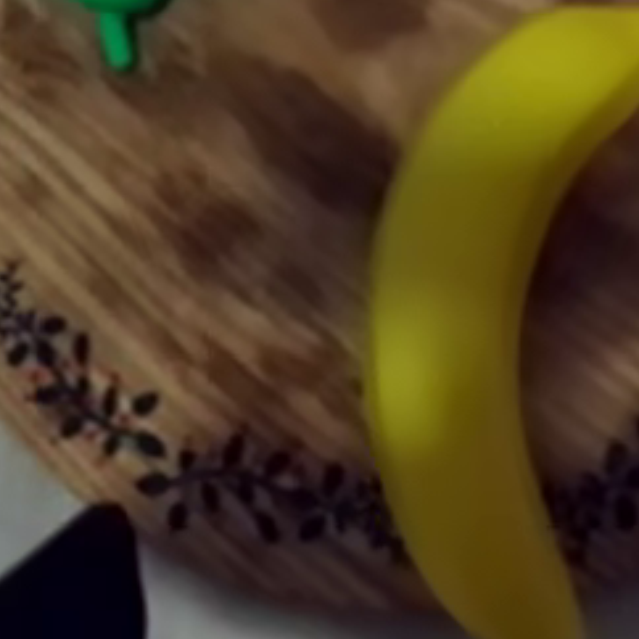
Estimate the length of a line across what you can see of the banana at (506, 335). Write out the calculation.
True size: about 12.6 cm
Endpoints: (441, 602), (587, 10)
Apparent size = sqrt((587 - 441)^2 + (602 - 10)^2) = 610 px
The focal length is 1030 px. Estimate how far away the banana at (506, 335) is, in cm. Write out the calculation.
Depth = focal length * true size / apparent size = 1030 * 12.6 / 610 = 21.3 cm
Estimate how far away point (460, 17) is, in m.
0.233
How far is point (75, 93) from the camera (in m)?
0.249
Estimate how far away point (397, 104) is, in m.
0.234
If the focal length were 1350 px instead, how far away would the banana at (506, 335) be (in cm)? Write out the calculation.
Depth = focal length * true size / apparent size = 1350 * 12.6 / 610 = 27.9 cm
